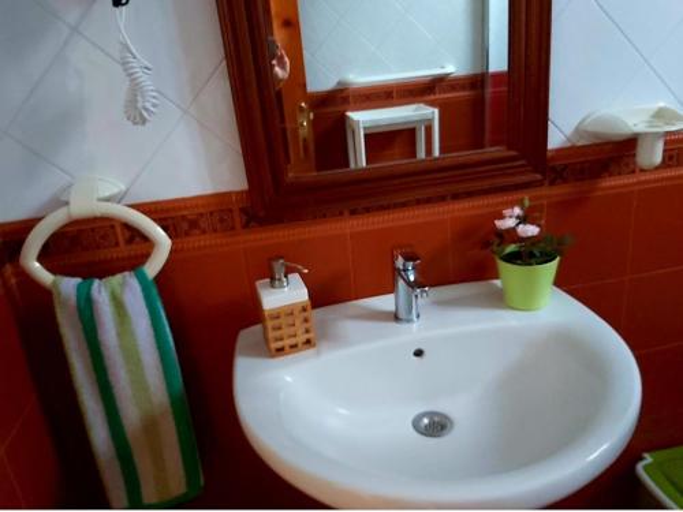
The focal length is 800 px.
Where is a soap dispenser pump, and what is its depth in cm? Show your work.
Position in the image: (286, 310)
Edges: (279, 257), (291, 352)
Span in the image = √((291 − 279)² + (352 − 257)²) = 96 px
Physical span ≈ 15.3 cm
Depth = focal length × physical span / span in the image = 800 × 15.3 / 96 = 127.5 cm
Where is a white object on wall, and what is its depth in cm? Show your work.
Position in the image: (90, 209)
Edges: (29, 234), (150, 219)
Span in the image = √((150 − 29)² + (234 − 219)²) = 122 px
Physical span ≈ 18.7 cm
Depth = focal length × physical span / span in the image = 800 × 18.7 / 122 = 122.6 cm
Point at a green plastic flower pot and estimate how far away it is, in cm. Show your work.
Position in the image: (527, 284)
Edges: (503, 286), (553, 281)
Span in the image = √((553 − 503)² + (286 − 281)²) = 50 px
Physical span ≈ 8.4 cm
Depth = focal length × physical span / span in the image = 800 × 8.4 / 50 = 134.4 cm
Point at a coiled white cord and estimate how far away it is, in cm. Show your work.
Position in the image: (137, 79)
Edges: (120, 7), (145, 123)
Span in the image = √((145 − 120)² + (123 − 7)²) = 119 px
Physical span ≈ 17.4 cm
Depth = focal length × physical span / span in the image = 800 × 17.4 / 119 = 117.0 cm
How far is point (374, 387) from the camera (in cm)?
132.2
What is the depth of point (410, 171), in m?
1.34
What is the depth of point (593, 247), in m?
1.48
